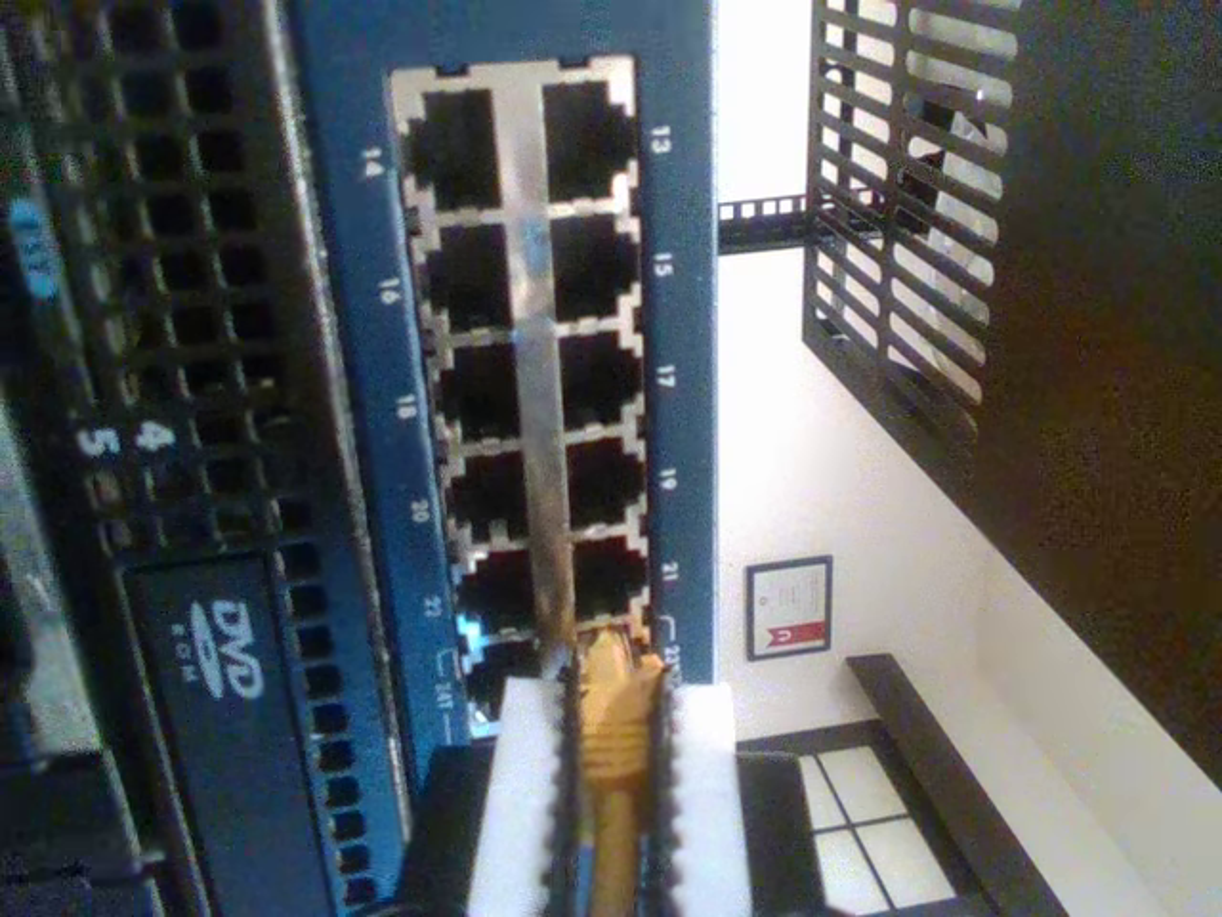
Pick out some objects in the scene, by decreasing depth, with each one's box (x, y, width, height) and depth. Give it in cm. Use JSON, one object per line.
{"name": "window", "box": [745, 720, 248, 197], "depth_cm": 396.0}
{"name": "black slatted rack panel", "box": [804, 0, 212, 476], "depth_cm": 45.4}
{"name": "blue network switch", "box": [0, 0, 714, 917], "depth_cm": 13.3}
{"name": "black slatted rack panel", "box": [21, 0, 355, 906], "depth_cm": 12.2}

